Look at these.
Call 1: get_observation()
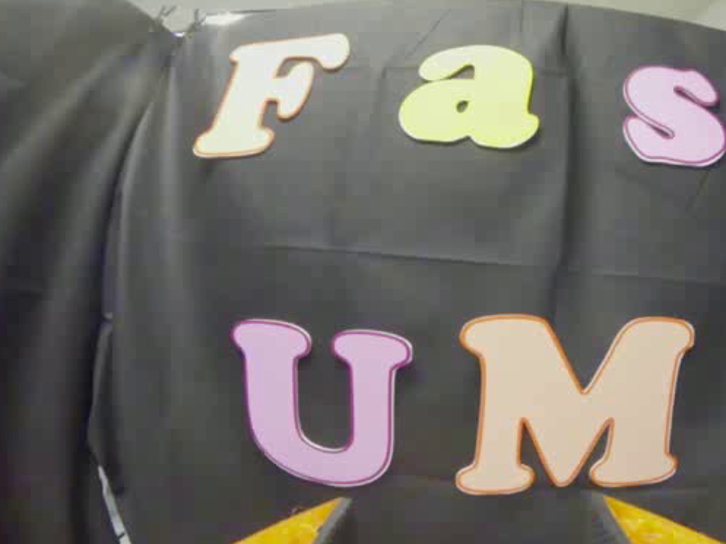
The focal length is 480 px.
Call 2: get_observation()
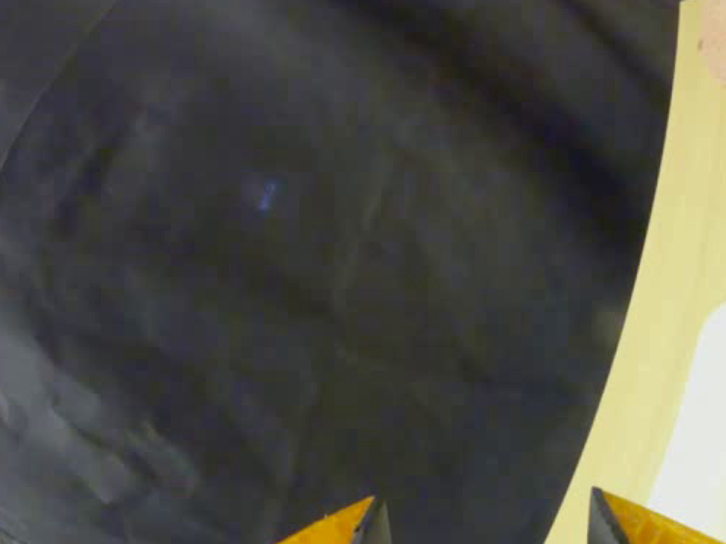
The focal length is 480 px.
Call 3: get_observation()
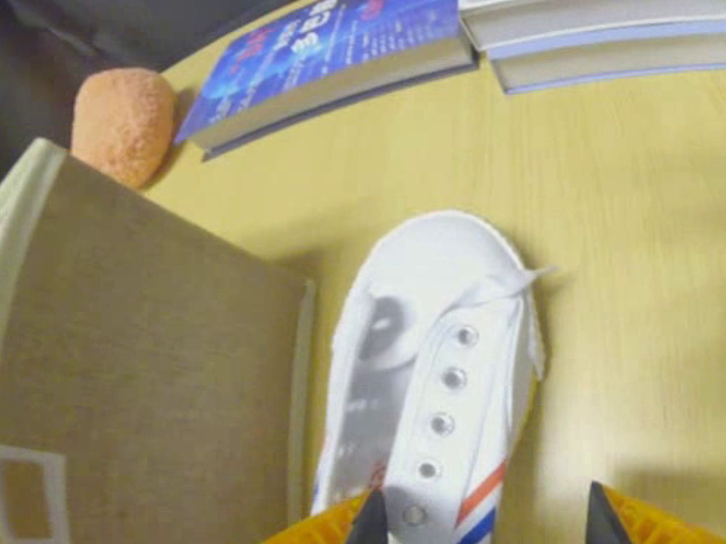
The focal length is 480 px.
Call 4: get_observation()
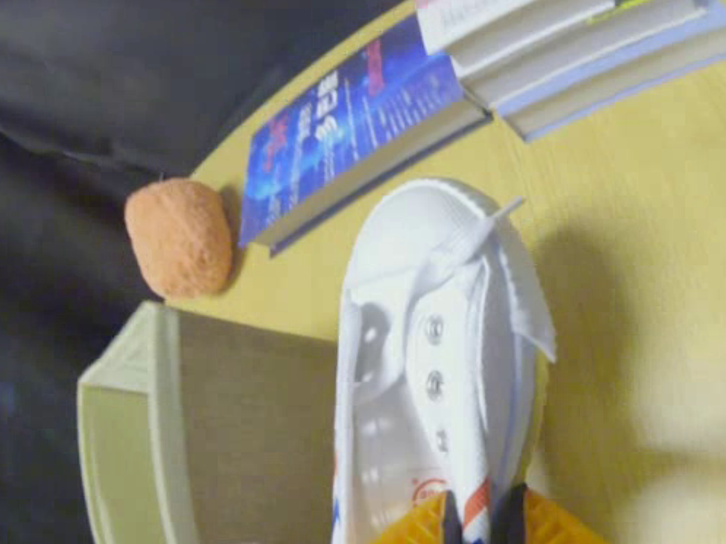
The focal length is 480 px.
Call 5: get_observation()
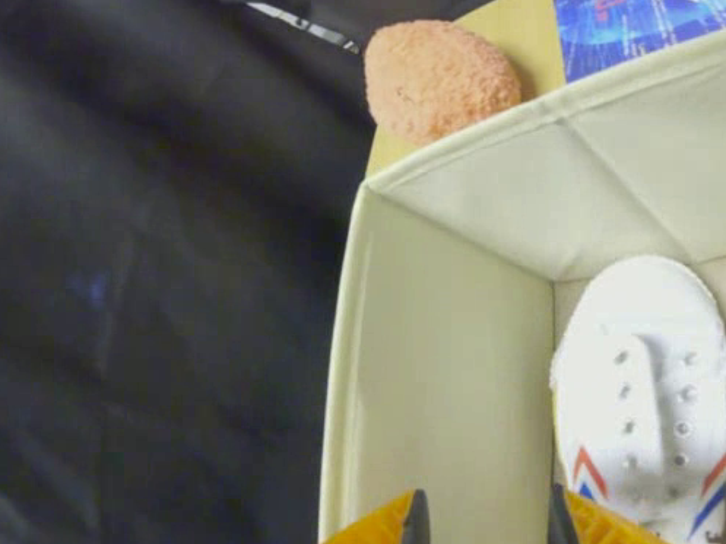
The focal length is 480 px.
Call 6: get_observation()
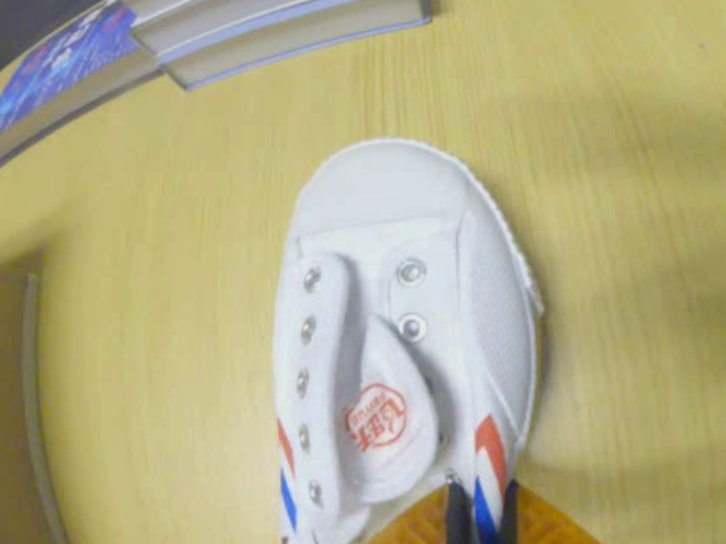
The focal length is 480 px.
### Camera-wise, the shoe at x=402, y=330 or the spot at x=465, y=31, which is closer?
The shoe at x=402, y=330.

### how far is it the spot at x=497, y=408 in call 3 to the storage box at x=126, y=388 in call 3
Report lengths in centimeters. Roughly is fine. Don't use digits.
Fourteen centimetres.

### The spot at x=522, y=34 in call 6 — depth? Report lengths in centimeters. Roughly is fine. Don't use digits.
Twenty-two centimetres.

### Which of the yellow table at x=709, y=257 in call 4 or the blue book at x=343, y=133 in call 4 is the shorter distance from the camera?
The yellow table.

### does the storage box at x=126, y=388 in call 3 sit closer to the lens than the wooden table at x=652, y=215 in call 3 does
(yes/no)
Yes.

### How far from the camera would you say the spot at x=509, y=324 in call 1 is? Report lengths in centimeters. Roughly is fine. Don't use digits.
Seventy centimetres.

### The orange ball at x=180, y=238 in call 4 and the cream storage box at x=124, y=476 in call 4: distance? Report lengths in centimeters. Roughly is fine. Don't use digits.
Twenty-eight centimetres.

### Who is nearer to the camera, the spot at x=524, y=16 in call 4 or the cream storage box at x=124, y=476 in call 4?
The spot at x=524, y=16 in call 4.

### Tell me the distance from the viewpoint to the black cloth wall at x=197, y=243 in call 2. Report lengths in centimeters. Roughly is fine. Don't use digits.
Forty-four centimetres.

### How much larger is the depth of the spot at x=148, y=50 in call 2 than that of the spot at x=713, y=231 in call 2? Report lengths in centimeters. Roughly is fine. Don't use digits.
Six centimetres.

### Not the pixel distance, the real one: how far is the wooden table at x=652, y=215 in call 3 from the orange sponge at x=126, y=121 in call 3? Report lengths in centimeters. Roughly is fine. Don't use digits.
Forty-seven centimetres.

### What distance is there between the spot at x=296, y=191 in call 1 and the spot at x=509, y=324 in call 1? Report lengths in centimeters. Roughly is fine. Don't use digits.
Forty-seven centimetres.

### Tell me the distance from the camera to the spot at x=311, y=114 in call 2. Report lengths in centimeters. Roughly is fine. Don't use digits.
Forty-six centimetres.

